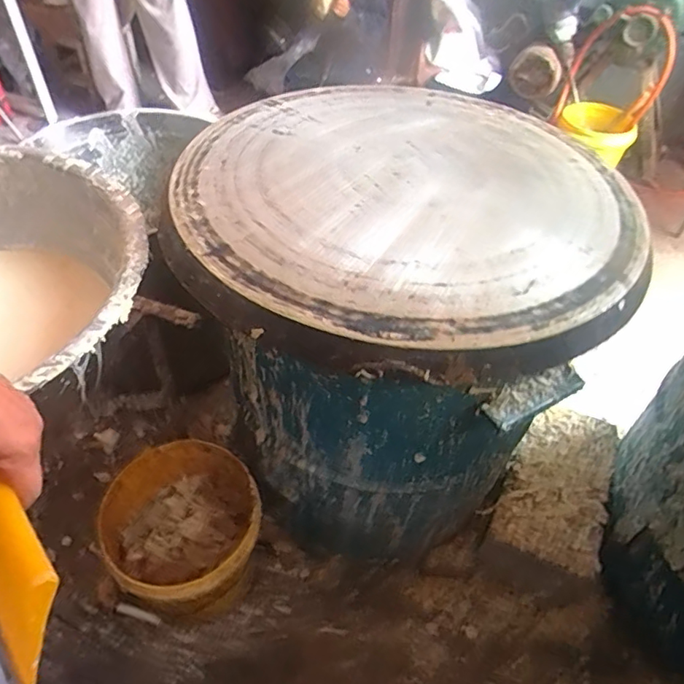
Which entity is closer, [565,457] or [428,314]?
[428,314]

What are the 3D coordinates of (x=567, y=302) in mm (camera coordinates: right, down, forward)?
(240, -42, 571)

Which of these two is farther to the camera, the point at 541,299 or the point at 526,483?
the point at 526,483

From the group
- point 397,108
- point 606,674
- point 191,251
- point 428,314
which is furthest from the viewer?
point 606,674

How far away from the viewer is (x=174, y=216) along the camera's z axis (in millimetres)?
657

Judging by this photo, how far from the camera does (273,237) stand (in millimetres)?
627

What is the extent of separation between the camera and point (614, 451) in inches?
40.51

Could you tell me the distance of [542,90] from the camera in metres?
1.801

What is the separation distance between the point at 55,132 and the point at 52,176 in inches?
19.37

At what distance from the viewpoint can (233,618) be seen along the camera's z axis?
1019 mm

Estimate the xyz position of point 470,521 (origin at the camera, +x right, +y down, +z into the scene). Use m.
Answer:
(0.247, 0.344, 1.026)

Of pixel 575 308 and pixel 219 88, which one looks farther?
pixel 219 88

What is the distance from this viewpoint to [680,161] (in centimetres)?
212.3

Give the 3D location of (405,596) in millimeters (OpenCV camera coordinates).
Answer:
(122, 492, 1037)

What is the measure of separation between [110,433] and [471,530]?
2.748 ft

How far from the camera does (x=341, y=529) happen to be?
3.129 feet

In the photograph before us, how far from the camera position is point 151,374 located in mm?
1239

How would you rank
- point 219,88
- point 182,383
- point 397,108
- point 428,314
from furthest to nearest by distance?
point 219,88 > point 182,383 > point 397,108 > point 428,314

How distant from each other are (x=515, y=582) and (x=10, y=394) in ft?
3.346

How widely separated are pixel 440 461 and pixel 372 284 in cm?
32.8

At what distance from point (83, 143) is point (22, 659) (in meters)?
1.239

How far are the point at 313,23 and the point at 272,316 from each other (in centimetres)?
187.4

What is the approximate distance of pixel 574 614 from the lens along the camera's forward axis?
1.040 m
